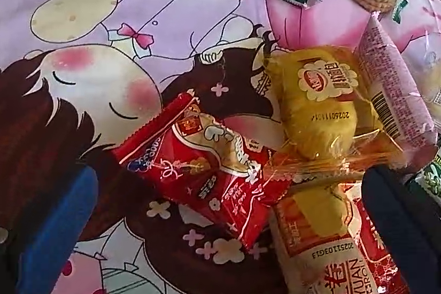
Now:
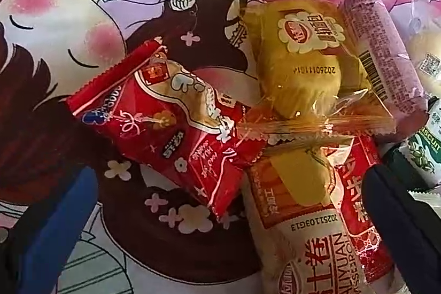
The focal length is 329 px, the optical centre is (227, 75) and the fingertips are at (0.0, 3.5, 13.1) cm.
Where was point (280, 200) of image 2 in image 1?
[302, 232]
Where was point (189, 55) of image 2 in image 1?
[219, 104]
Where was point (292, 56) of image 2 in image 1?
[311, 104]
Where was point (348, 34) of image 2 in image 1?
[362, 79]
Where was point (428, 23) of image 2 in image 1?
out of view
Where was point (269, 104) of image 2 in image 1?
[292, 147]
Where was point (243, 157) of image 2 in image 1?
[270, 196]
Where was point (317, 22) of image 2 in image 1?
[333, 69]
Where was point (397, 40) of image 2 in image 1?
[408, 80]
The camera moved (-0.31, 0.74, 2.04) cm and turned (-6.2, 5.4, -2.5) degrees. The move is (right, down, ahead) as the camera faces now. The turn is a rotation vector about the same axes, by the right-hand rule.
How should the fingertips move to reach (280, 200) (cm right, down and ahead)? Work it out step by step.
Same point in image 1: (302, 232)
Lens distortion: too large to triangulate
Depth by eye ≈ 13.0 cm
Right of the camera ≈ 2.2 cm
Down from the camera ≈ 5.3 cm
From the fingertips = (right, down, depth) - fingertips = (2.2, 5.3, 13.0) - (0.0, 3.5, 13.1) = (2.2, 1.8, -0.1) cm
Between the fingers? maybe
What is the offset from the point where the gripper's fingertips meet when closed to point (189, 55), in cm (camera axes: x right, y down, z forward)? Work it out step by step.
Same point in image 1: (219, 104)
Lens distortion: too large to triangulate
Depth by eye ≈ 19.5 cm
Right of the camera = (x - centre x) · depth / focal length = (189 - 227) · 19.5 / 329 = -2.3 cm
Down from the camera = (y - centre y) · depth / focal length = (55 - 75) · 19.5 / 329 = -1.2 cm
From the fingertips = (right, down, depth) - fingertips = (-2.3, -1.2, 19.5) - (0.0, 3.5, 13.1) = (-2.3, -4.7, 6.4) cm
Between the fingers? no
